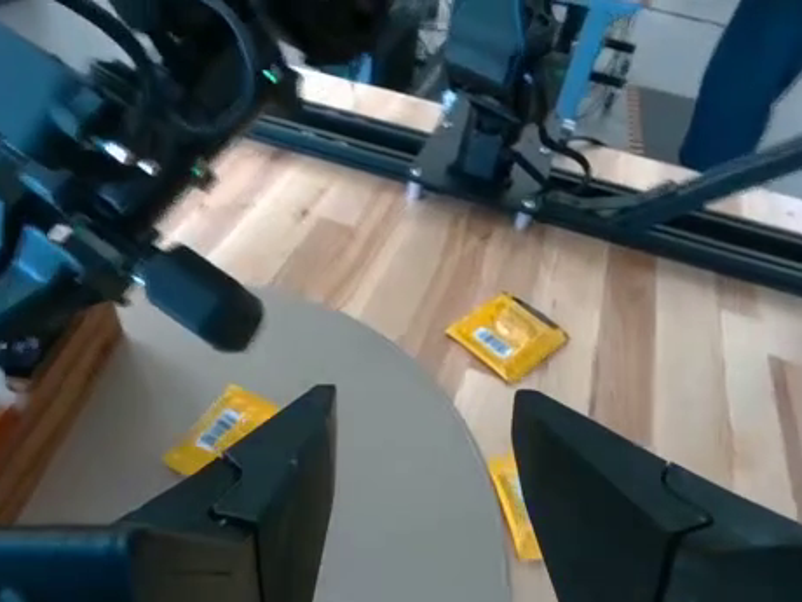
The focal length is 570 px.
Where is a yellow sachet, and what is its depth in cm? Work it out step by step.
Position in the image: (239, 410)
Edge pixels: (179, 471), (256, 395)
Size in the image = sqrt((256 - 179)^2 + (471 - 395)^2) = 108 px
True size: about 6.5 cm
Depth = focal length * true size / size in the image = 570 * 6.5 / 108 = 34.3 cm
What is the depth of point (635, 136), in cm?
242.3
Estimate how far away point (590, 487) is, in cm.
7.7
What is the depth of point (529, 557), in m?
0.317
